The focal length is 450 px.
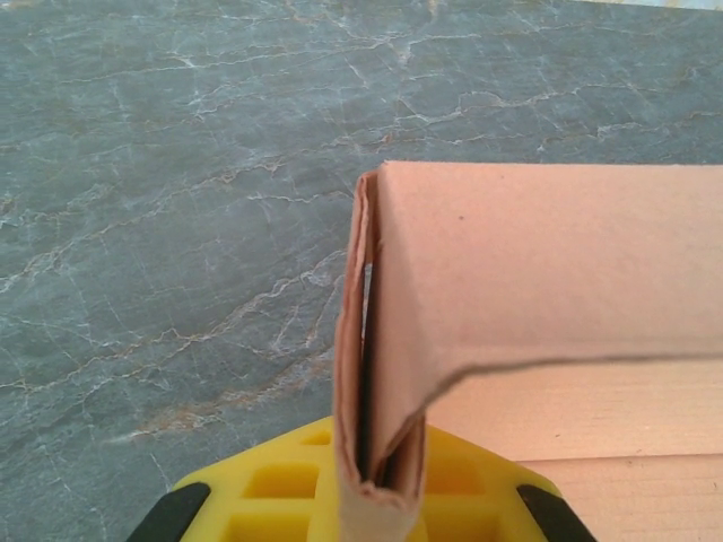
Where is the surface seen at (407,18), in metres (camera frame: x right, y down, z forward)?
(0.037, -0.184, 0.321)

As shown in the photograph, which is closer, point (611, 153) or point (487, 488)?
point (487, 488)

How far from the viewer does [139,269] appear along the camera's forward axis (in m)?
0.194

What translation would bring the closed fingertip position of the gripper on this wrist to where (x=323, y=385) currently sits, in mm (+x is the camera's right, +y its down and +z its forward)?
(-14, 11, 86)

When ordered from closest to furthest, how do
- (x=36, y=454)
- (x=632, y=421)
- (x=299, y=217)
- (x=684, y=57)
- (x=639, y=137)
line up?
(x=632, y=421) < (x=36, y=454) < (x=299, y=217) < (x=639, y=137) < (x=684, y=57)

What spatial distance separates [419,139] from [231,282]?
0.138 m

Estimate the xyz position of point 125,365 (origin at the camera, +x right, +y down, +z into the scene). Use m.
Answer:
(-0.090, 0.037, 0.173)

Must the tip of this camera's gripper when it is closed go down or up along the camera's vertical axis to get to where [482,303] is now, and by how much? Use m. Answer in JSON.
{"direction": "up", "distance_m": 0.032}

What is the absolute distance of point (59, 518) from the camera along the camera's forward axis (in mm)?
146

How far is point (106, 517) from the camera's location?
0.148 m

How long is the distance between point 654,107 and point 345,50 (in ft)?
0.716

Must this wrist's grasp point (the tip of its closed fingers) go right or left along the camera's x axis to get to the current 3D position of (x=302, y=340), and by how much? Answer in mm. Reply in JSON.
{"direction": "left", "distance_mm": 24}

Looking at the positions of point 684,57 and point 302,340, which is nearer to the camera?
point 302,340

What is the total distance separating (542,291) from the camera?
45 mm

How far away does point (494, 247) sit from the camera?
0.049 meters

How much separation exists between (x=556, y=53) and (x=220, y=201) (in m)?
0.270

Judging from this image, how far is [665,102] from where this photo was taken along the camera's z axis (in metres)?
0.312

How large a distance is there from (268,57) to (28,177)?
0.151 meters

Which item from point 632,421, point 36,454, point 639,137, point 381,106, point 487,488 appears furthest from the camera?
point 639,137

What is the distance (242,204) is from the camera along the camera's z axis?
0.218 meters

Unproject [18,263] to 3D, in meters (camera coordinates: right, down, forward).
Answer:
(-0.144, -0.004, 0.188)

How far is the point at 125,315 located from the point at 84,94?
0.458ft

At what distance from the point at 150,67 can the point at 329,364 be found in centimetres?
20.7

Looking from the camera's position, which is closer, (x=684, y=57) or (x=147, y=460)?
(x=147, y=460)

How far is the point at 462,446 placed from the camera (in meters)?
0.075

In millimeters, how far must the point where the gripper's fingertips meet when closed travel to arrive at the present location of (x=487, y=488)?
36

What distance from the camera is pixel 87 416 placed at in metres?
0.162
